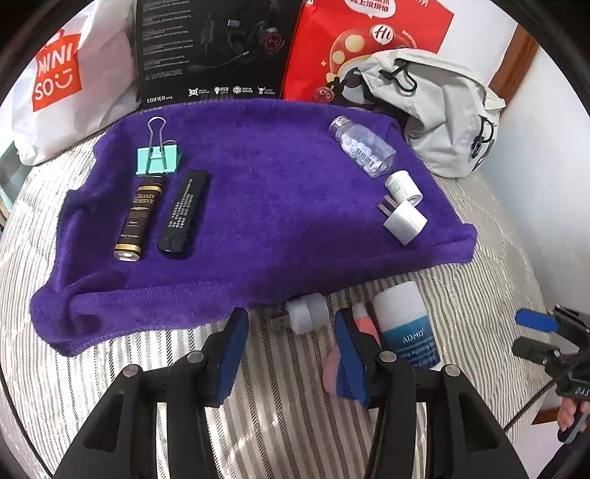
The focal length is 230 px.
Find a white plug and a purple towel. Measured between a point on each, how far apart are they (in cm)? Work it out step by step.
White plug: pixel (308, 313), depth ≈ 12.7 cm
Purple towel: pixel (258, 206), depth ≈ 17.7 cm
Offset in the image plane ≈ 8.1 cm
Depth offset = 17.7 − 12.7 = 5.0 cm
Straight-line distance = √(offset in the image plane² + depth offset²) = √(8.1² + 5.0²) = 9.5 cm
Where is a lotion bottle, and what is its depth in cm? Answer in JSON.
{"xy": [406, 324], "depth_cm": 12.5}
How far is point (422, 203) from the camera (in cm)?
21.2
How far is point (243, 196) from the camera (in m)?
0.179
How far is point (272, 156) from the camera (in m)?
0.209
